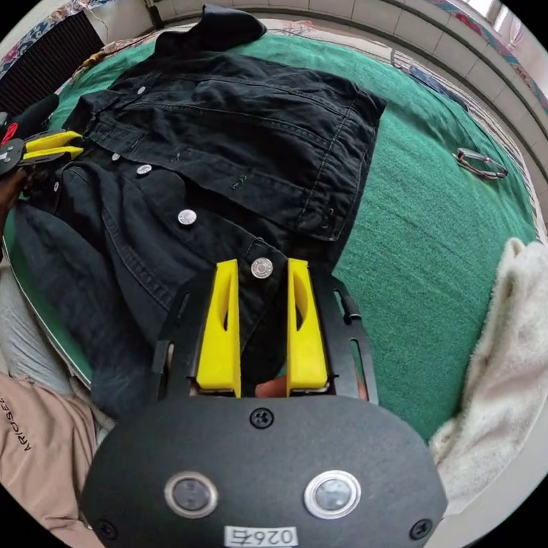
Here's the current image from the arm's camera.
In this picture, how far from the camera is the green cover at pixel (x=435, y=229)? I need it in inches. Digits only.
7.0
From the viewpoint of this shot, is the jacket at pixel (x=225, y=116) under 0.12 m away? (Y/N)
N
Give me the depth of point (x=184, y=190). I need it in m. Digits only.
0.170
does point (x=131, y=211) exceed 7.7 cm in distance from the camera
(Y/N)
Y
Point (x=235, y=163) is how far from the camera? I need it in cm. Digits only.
17.3
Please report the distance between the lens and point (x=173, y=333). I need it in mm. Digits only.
74
